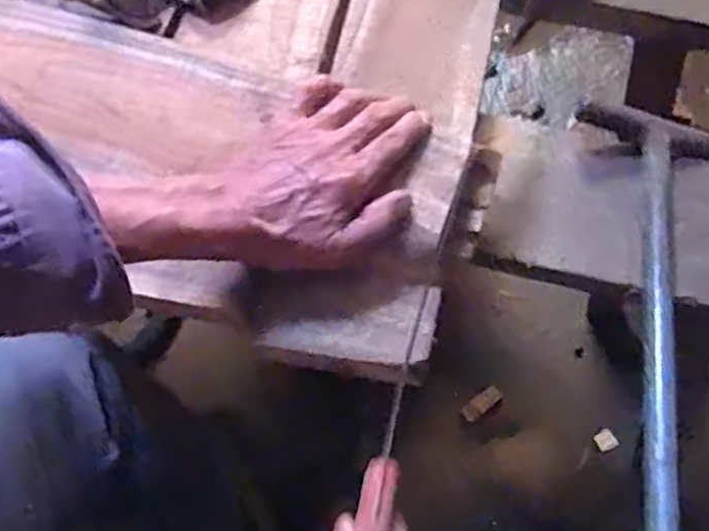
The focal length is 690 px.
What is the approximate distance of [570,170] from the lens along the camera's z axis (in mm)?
560

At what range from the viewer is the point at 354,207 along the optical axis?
17.99 inches

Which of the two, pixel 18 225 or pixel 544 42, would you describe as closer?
pixel 18 225

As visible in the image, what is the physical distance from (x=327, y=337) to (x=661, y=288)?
244 millimetres

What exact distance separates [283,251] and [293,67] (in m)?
0.203

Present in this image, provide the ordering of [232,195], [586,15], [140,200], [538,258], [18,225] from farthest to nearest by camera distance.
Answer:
[586,15], [538,258], [232,195], [140,200], [18,225]

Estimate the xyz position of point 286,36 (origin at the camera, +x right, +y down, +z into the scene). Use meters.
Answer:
(-0.056, -0.193, 0.598)

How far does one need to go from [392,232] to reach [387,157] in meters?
0.051

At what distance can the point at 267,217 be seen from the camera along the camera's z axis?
1.468 feet

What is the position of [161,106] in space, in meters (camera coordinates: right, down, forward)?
(-0.142, -0.117, 0.532)

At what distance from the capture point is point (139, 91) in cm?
54.1

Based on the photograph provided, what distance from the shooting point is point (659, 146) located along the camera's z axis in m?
0.532

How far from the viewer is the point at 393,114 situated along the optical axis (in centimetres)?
48.9

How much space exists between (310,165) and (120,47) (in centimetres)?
21.7

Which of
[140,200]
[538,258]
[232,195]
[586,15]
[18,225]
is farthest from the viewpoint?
[586,15]

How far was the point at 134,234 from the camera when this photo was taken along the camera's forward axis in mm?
406

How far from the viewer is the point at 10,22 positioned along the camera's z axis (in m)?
0.587

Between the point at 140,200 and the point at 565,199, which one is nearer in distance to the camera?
the point at 140,200

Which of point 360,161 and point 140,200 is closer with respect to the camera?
point 140,200

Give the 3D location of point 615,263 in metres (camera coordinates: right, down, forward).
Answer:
(0.197, -0.002, 0.504)

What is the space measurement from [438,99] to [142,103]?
0.746ft

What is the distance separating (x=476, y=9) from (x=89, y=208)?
38.2cm

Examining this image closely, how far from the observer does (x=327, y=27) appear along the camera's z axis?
0.600 meters
